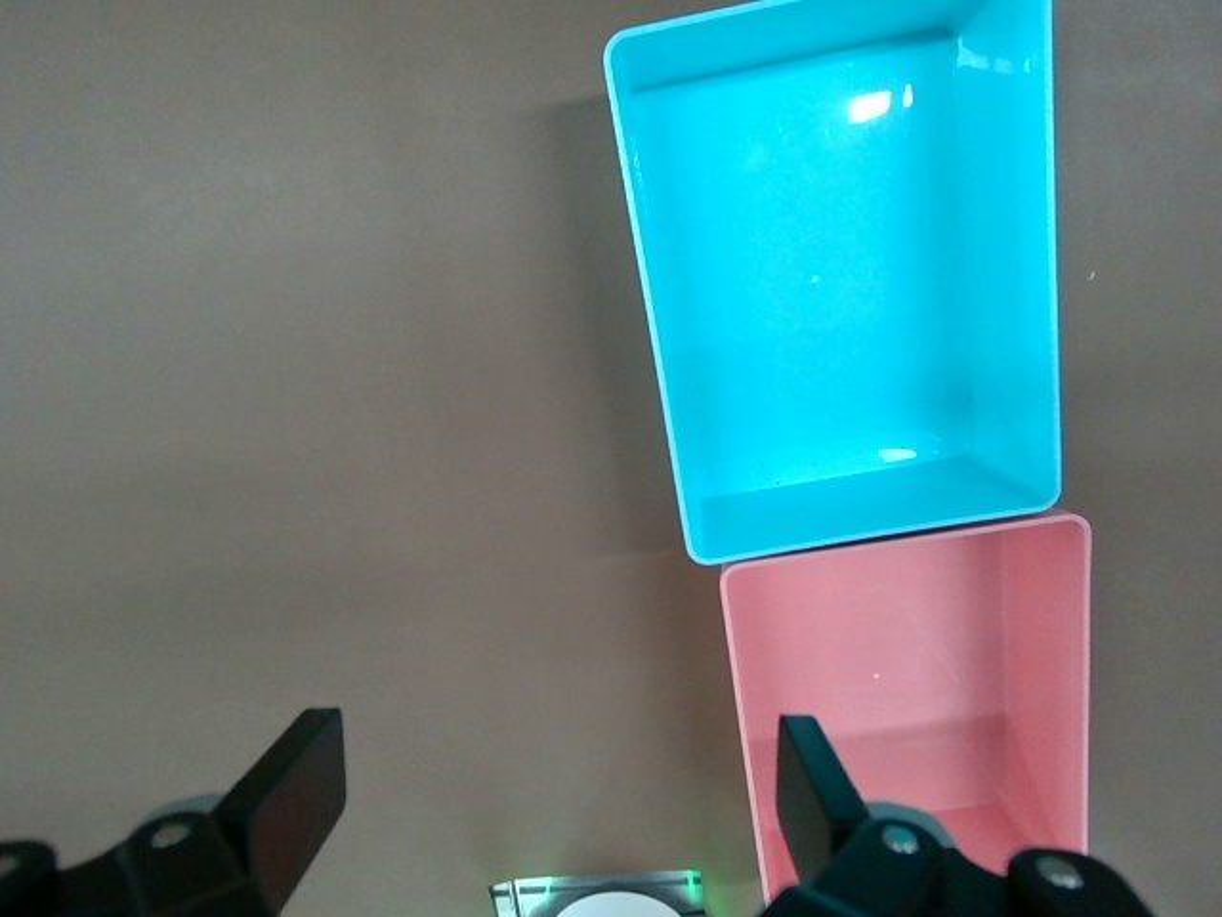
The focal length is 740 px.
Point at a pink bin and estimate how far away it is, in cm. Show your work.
Position in the image: (936, 650)
Opposite edges: (742, 730), (1086, 683)
Span in the image = sqrt((1086 - 742)^2 + (730 - 683)^2) = 347 px
True span: about 26.1 cm
Depth = focal length * true span / span in the image = 740 * 26.1 / 347 = 55.7 cm
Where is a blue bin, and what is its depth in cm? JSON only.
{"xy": [837, 161], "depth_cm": 50.9}
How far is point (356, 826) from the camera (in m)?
0.670
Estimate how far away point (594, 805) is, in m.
0.656
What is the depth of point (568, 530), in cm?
58.6
